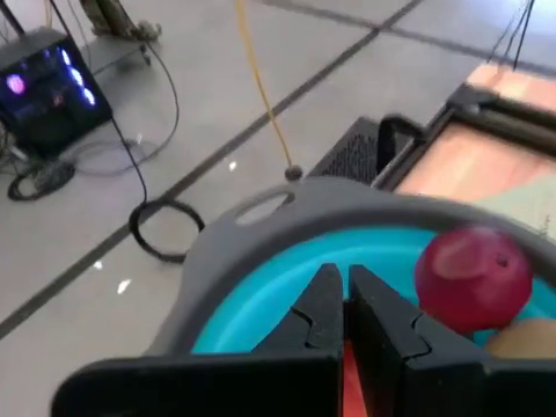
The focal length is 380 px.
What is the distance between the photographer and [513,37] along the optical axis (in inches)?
86.29

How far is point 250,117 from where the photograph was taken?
2.090 m

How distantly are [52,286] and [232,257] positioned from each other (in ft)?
5.521

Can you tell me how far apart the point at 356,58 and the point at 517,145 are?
1.999 metres

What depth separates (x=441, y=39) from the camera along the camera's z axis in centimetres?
229.1

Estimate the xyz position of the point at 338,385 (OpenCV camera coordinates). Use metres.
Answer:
(0.006, 0.017, 0.036)

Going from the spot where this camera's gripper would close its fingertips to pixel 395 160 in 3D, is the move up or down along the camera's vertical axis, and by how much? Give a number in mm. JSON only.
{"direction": "up", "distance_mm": 86}

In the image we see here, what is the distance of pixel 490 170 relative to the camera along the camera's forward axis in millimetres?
477

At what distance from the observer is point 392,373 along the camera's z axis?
0.212 ft

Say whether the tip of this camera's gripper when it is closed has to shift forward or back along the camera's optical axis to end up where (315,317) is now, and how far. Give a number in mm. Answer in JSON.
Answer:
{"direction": "back", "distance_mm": 37}

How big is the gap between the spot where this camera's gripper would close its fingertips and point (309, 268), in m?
0.089

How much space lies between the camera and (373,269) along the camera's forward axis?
0.199m

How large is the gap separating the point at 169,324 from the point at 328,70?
2.314 metres

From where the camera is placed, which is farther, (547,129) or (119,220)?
(119,220)

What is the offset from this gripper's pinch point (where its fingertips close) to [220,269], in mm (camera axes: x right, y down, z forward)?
(-45, 8, 65)

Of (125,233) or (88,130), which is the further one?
(88,130)

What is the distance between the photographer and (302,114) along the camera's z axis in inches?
79.86

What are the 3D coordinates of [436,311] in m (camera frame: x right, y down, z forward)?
(0.066, 0.043, 0.150)

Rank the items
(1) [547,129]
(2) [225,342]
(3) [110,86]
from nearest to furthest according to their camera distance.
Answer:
(2) [225,342]
(1) [547,129]
(3) [110,86]

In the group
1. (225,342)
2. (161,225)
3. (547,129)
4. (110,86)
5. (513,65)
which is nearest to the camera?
(225,342)

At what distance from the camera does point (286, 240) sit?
0.608 feet

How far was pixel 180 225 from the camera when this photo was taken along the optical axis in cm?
164.4

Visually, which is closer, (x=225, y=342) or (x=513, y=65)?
(x=225, y=342)

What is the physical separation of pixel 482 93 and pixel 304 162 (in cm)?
124.7

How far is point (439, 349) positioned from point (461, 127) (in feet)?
1.826

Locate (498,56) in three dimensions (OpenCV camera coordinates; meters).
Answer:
(1.302, -0.900, 2.099)

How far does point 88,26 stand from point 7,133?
1196 mm
